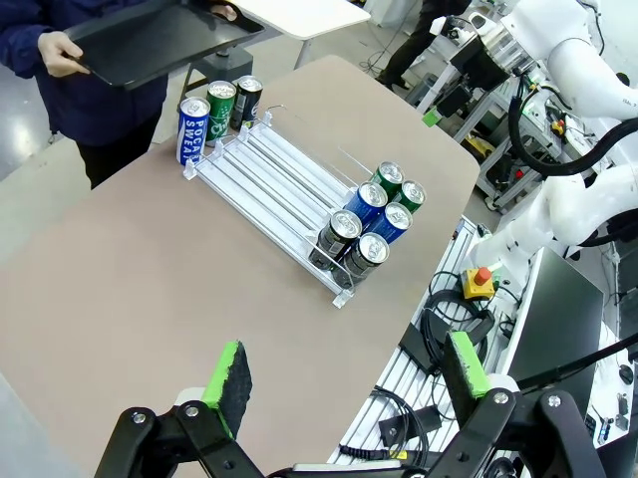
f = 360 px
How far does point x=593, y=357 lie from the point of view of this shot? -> 0.496 metres.
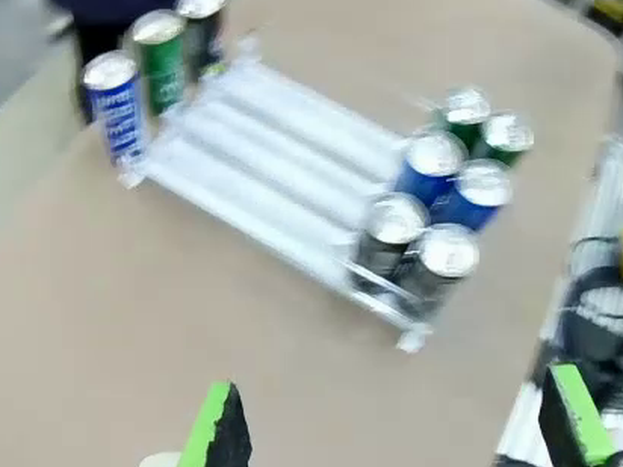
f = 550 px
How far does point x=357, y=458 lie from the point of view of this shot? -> 0.492 metres.
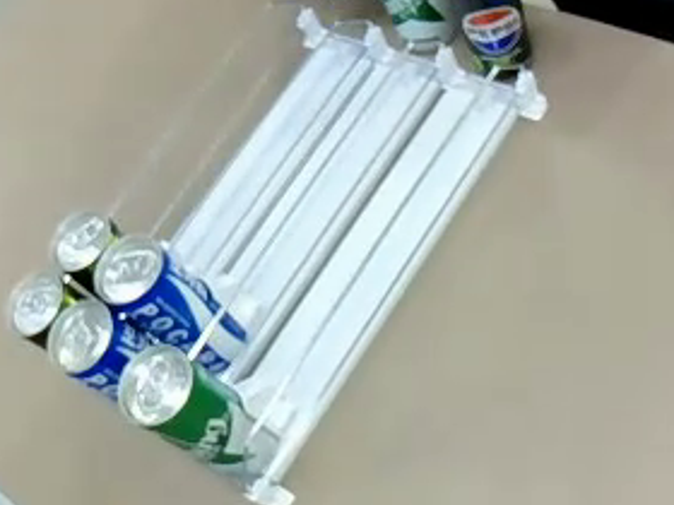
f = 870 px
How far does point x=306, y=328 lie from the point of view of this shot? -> 0.653 metres.
